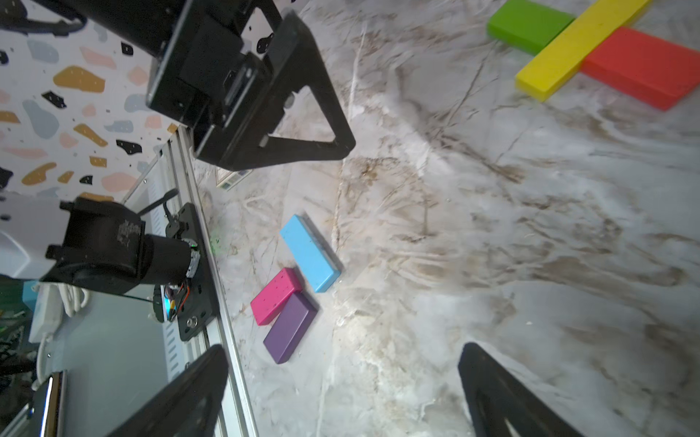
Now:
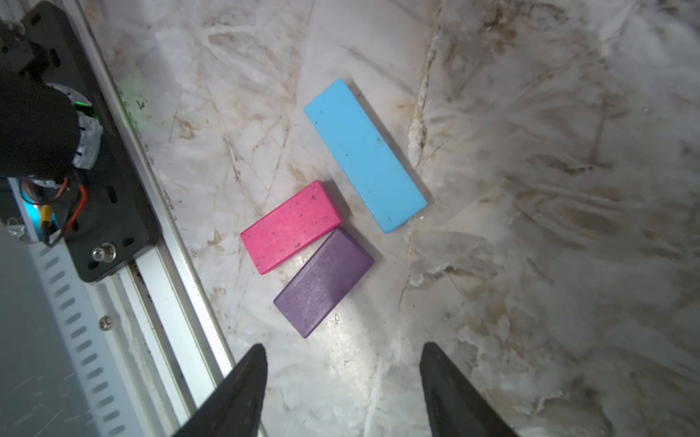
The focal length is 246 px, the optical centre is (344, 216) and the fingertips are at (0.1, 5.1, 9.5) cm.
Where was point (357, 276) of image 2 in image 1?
[305, 322]
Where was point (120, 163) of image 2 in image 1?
[205, 272]
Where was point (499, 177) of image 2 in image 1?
[377, 251]
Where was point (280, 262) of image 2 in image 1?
[267, 317]
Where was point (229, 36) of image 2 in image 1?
[254, 202]
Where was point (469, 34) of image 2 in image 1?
[355, 179]
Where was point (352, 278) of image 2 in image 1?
[301, 323]
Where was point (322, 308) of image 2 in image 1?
[287, 344]
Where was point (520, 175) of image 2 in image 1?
[388, 248]
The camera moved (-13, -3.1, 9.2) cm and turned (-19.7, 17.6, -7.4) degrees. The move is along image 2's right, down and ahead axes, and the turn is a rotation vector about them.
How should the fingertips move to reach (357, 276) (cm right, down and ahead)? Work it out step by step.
Same point in image 1: (305, 322)
Lens distortion: small
With the camera's turn undone = (305, 322) rotated by (19.7, -17.6, 7.4) degrees = (219, 226)
Parallax in x = 219 - 357 = -138 px
Pixels from centre = 219 - 344 = -125 px
Depth = (focal length · move right - pixels from centre · move ahead) / parallax = (246 · (-13) - (-125) · 9.2) / (-138) = (-3198 - (-1150)) / (-138) = -2048 / (-138) = 14.8 cm
Right of the camera ≈ 0.7 cm
Down from the camera ≈ 3.4 cm
Offset = (right, down, depth) - fingertips = (0.7, 3.4, 14.8) - (0.1, 5.1, 9.5) = (0.6, -1.7, 5.3) cm
Would the fingertips close on that exact spot? no
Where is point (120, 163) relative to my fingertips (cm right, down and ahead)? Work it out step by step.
Same point in image 1: (205, 272)
Lens distortion: small
With the camera's turn undone = (205, 272) rotated by (19.7, -17.6, 7.4) degrees = (79, 160)
Parallax in x = 79 - 120 = -41 px
Pixels from centre = 79 - 344 = -265 px
Depth = (focal length · move right - pixels from centre · move ahead) / parallax = (246 · (-13) - (-265) · 9.2) / (-41) = (-3198 - (-2438)) / (-41) = -760 / (-41) = 18.5 cm
Right of the camera ≈ -16.9 cm
Down from the camera ≈ -3.7 cm
Offset = (right, down, depth) - fingertips = (-16.9, -3.7, 18.5) - (0.1, 5.1, 9.5) = (-17.0, -8.8, 9.0) cm
Would the fingertips close on that exact spot? no
